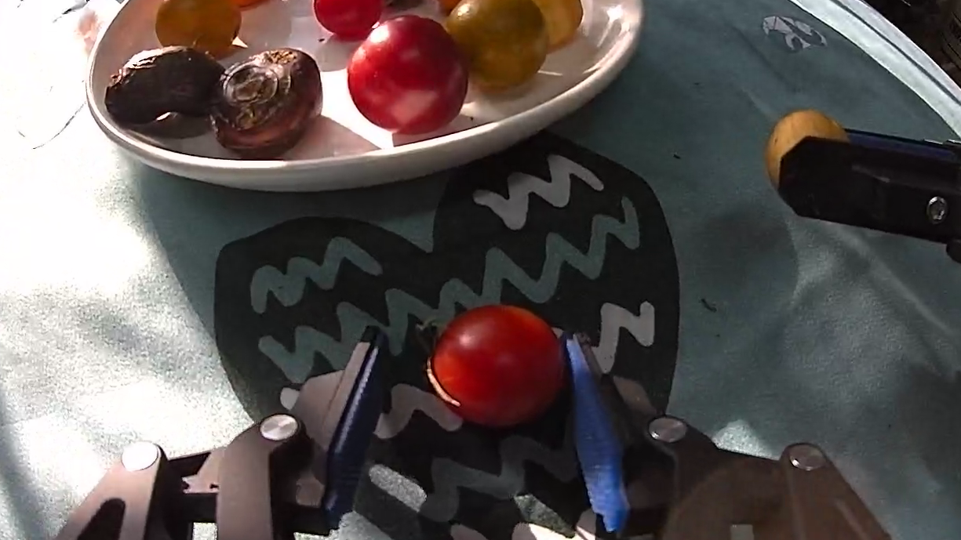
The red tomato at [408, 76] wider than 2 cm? Yes
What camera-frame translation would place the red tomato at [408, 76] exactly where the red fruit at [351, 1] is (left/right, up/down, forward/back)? Left 3.3 cm, up 5.1 cm and forward 5.0 cm
